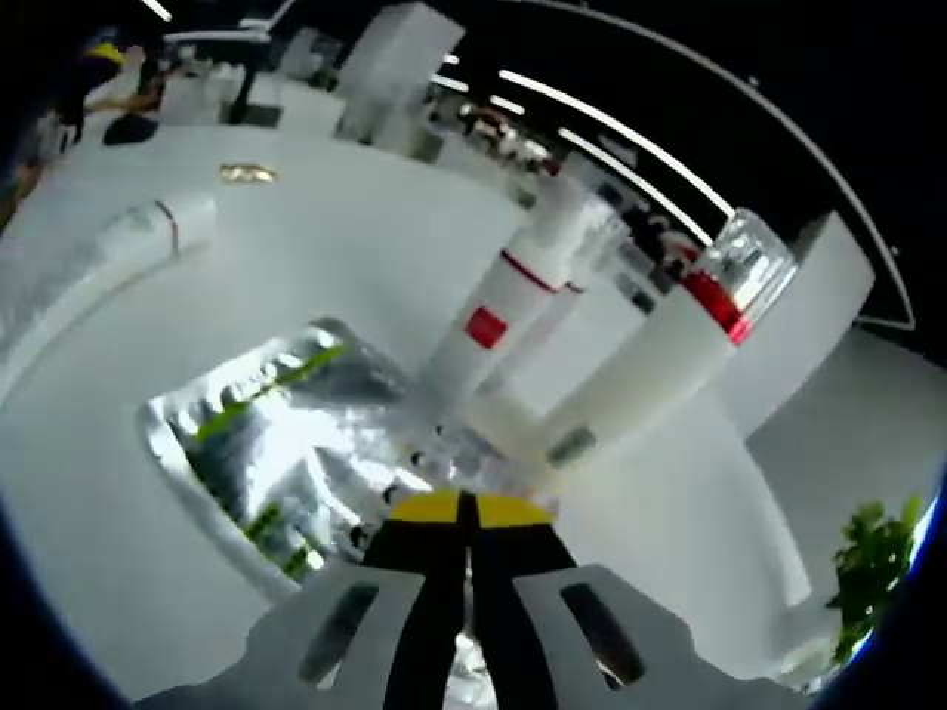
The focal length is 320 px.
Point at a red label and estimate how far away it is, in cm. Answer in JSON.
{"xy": [484, 326], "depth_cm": 13.6}
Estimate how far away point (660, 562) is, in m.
0.160
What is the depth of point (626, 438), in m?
0.134
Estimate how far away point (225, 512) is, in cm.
7.2
